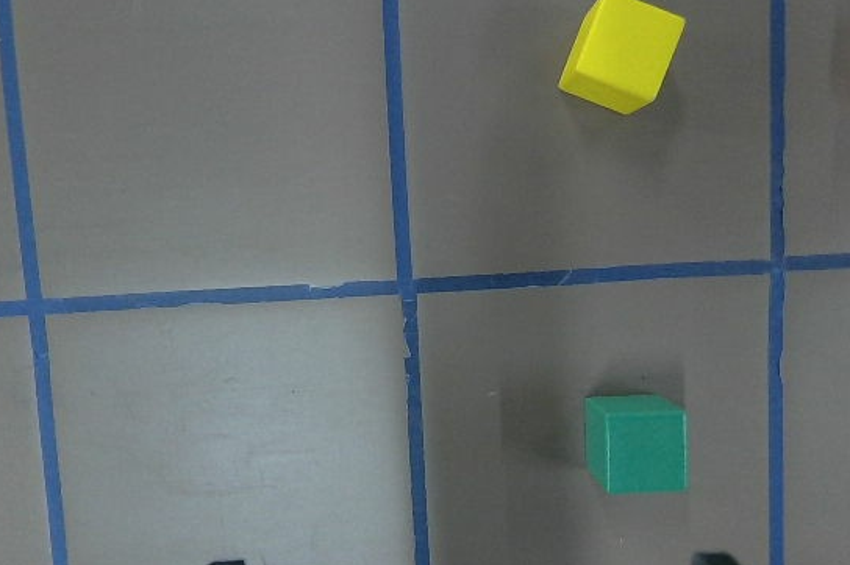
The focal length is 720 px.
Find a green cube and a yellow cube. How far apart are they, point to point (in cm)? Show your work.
Green cube: at (638, 434), depth ≈ 43.0 cm
Yellow cube: at (627, 38), depth ≈ 40.8 cm
Difference across the image ≈ 22.8 cm
Depth difference = 43.0 − 40.8 = 2.2 cm
Straight-line distance = √(difference across the image² + depth difference²) = √(22.8² + 2.2²) = 22.9 cm
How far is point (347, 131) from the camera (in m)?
0.459
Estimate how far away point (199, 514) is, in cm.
48.1
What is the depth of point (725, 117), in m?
0.462
